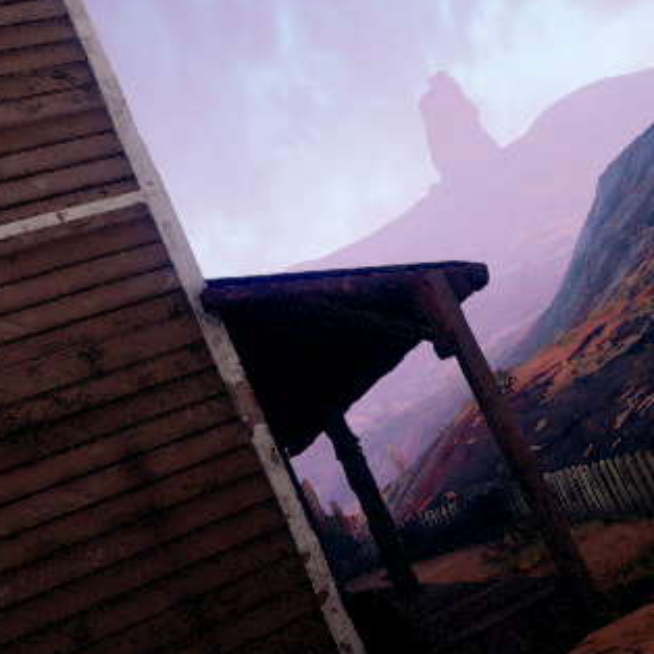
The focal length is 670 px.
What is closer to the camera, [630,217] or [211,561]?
[211,561]

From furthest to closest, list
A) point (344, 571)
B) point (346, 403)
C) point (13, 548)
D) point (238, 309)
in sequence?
point (344, 571)
point (346, 403)
point (238, 309)
point (13, 548)

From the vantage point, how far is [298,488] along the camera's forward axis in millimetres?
10872

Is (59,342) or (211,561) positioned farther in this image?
(59,342)

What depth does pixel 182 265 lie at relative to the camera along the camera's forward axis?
17.0 feet

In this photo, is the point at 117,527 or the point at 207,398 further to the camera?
the point at 207,398

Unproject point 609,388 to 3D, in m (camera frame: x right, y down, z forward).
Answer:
(7.83, 1.85, 19.10)

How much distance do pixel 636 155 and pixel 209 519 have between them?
221ft

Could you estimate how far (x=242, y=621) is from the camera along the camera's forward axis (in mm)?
4266

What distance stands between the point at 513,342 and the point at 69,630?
72765 millimetres

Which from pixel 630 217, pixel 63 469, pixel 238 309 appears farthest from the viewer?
pixel 630 217

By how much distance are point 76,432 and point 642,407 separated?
1540cm

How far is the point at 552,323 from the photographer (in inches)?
2515

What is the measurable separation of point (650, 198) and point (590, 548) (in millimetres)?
38212

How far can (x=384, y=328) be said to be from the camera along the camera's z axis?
534 cm

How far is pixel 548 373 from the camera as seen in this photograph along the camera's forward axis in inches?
894

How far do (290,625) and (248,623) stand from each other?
30 cm

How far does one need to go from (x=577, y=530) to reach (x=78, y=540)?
30.9 ft

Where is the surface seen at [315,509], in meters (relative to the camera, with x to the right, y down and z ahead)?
(-0.38, 5.81, 20.40)

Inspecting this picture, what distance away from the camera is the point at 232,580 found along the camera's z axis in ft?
14.3

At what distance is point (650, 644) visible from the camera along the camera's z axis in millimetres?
2135

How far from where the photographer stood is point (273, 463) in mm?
4748

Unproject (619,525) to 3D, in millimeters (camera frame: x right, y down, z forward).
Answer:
(4652, 3218, 10530)
